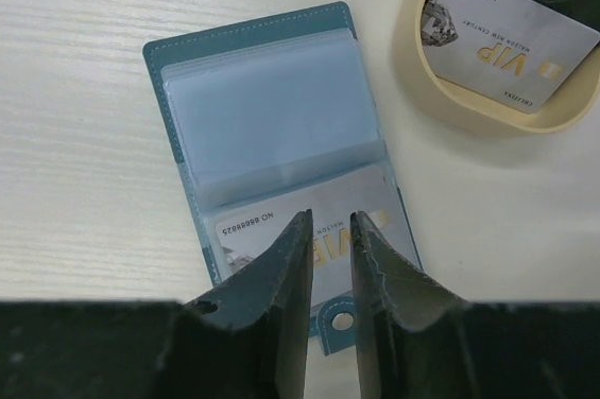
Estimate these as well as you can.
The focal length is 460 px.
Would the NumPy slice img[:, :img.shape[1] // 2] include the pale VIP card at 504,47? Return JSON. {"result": "no"}
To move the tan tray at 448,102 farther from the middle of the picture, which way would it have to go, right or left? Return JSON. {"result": "right"}
